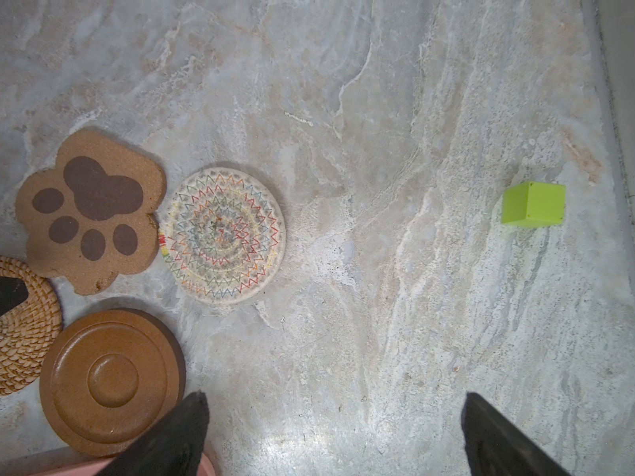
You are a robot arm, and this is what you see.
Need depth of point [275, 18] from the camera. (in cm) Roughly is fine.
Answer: 26
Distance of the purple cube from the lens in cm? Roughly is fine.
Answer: not visible
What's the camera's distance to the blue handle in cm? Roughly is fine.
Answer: no blue handle in this image
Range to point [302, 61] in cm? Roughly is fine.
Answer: 25
